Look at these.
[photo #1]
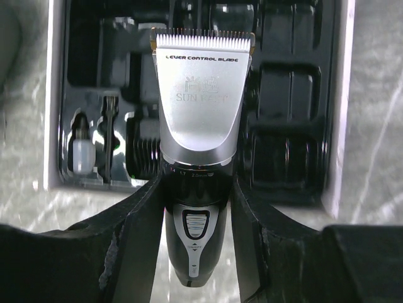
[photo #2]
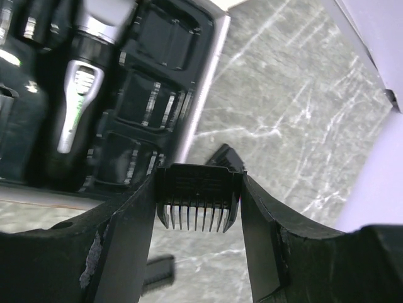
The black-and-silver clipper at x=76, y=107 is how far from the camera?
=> 19.6 centimetres
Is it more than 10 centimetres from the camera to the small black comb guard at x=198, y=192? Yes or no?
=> yes
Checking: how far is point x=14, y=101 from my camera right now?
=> 17.7 centimetres
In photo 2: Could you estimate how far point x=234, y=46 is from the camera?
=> 30.8 centimetres
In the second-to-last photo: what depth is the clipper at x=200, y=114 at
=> 10.9 centimetres
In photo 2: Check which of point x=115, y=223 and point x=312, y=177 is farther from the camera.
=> point x=312, y=177
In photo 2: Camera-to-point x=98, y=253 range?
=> 7.1 centimetres
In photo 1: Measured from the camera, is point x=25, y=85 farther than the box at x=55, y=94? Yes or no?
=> yes
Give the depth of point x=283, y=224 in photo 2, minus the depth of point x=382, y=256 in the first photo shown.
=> 4.5 centimetres
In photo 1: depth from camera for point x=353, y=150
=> 25.9 centimetres
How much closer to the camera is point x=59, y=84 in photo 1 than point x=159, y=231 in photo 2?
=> 7.2 centimetres
